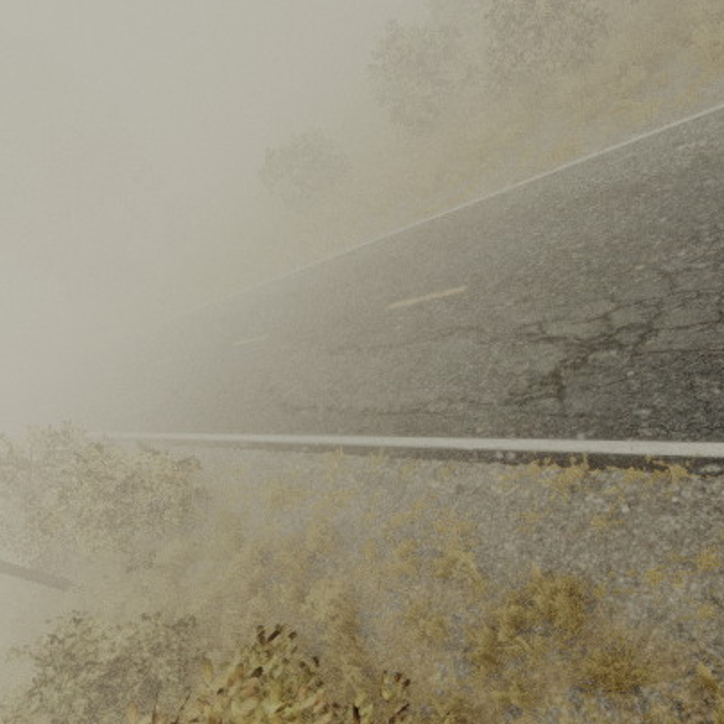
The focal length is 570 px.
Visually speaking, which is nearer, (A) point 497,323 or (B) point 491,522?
(B) point 491,522

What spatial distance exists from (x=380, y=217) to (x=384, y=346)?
26.5 ft

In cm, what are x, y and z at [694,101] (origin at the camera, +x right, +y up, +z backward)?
(618, 478, -1154)

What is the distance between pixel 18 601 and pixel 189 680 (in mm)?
9896

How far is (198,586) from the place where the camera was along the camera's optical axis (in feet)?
35.2

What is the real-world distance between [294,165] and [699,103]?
16.2 metres

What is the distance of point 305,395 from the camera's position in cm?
1291

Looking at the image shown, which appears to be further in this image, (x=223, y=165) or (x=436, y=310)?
(x=223, y=165)

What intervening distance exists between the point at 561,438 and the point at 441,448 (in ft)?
6.42

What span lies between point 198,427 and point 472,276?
8.81 m

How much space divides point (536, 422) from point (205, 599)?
629 centimetres

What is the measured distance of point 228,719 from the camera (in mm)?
3704

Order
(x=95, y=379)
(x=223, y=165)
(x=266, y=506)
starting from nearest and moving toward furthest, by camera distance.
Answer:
(x=266, y=506)
(x=95, y=379)
(x=223, y=165)

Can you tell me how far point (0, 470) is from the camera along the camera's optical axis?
1260 centimetres

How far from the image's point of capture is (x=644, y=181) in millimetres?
10266

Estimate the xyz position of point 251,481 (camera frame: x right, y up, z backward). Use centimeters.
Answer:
(-242, -264, -1220)

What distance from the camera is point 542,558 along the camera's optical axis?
651 centimetres

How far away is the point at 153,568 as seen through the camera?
1132cm

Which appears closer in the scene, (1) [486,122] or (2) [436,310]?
(2) [436,310]

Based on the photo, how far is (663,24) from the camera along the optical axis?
14901 millimetres

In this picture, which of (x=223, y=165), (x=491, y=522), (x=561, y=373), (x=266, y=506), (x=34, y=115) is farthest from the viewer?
(x=223, y=165)
